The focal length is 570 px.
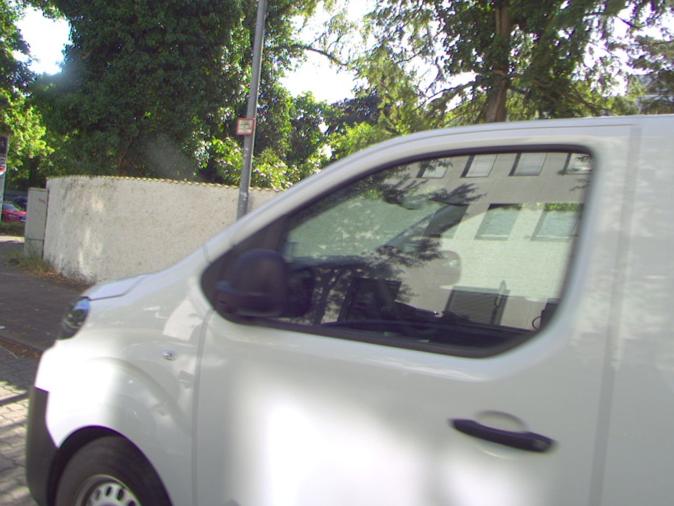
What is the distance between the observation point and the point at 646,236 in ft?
3.90

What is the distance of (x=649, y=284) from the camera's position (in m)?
1.15

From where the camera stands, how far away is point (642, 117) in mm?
1318

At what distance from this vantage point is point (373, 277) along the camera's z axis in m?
2.22

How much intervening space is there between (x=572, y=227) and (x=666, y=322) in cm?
29

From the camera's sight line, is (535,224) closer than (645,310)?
No

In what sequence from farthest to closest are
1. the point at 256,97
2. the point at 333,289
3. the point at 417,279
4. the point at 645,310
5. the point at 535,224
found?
the point at 256,97
the point at 333,289
the point at 417,279
the point at 535,224
the point at 645,310

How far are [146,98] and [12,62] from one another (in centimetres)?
1038

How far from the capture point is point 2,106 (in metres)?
17.9

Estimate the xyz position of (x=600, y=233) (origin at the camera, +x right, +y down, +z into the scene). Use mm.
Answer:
(549, -41, 1223)

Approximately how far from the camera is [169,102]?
11.4 metres

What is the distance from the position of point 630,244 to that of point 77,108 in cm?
1069

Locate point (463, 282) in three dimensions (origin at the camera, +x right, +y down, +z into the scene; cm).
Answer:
(36, 8, 165)

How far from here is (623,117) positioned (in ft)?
4.38

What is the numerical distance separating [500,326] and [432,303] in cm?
139

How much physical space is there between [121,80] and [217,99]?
2.08 metres

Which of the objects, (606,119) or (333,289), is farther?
(333,289)

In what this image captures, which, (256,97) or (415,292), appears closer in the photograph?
(415,292)

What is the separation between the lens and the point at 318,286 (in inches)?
68.8

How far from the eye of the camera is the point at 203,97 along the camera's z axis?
12.3 meters

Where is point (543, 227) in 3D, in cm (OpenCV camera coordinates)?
(52, -6, 148)

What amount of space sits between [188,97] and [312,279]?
1072 cm

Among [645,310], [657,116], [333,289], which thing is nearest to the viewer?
[645,310]
